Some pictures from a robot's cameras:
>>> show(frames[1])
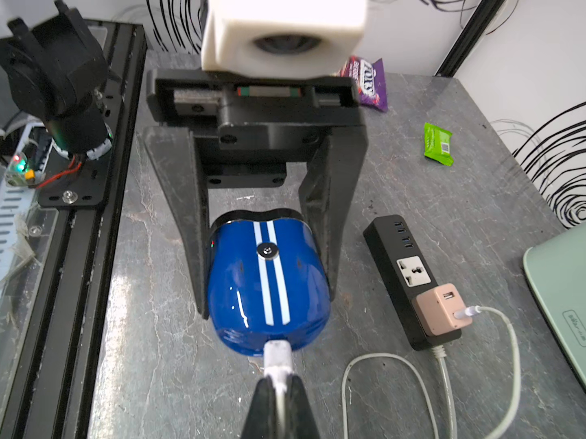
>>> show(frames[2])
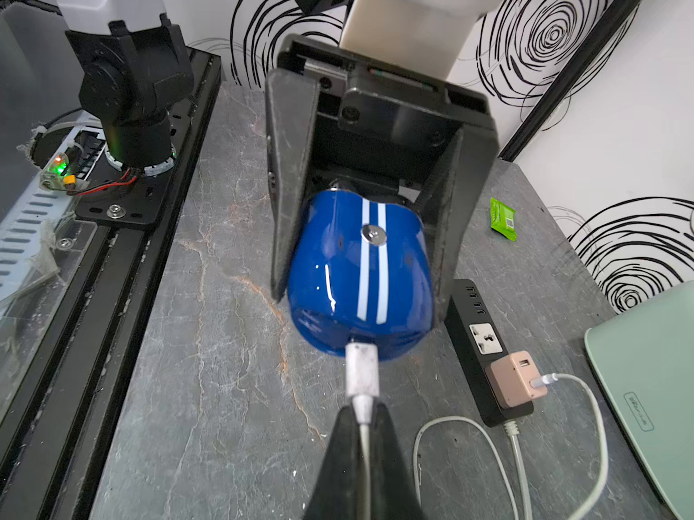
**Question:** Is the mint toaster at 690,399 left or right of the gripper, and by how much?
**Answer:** right: 34.7 cm

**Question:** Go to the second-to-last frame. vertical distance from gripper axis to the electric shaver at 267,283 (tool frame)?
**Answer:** up: 2.0 cm

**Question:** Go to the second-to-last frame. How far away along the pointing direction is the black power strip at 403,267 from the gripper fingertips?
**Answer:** 22.6 cm

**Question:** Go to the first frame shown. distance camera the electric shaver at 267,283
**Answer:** 11.3 cm

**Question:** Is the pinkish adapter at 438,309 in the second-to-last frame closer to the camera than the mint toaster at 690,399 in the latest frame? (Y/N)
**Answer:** Y

